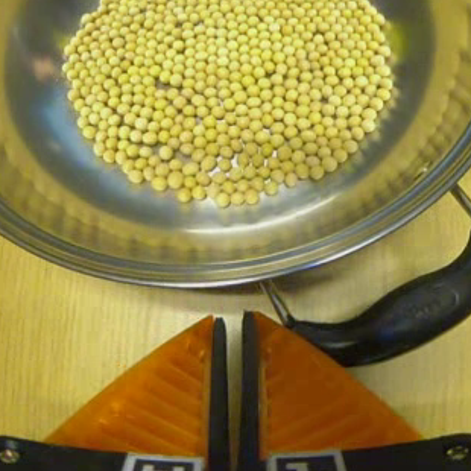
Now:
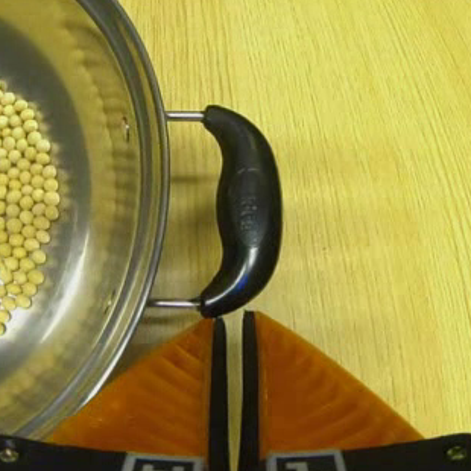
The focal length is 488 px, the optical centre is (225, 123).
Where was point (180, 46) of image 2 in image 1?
out of view
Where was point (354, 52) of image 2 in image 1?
out of view
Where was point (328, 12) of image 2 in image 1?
out of view
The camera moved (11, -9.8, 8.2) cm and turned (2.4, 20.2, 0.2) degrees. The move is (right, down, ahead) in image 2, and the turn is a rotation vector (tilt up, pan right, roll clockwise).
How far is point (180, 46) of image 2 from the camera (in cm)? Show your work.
Match in image 1: out of view, so can't triangulate
Estimated depth ~ 26.5 cm
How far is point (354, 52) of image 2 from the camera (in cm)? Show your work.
Match in image 1: out of view, so can't triangulate
Estimated depth ~ 28.0 cm
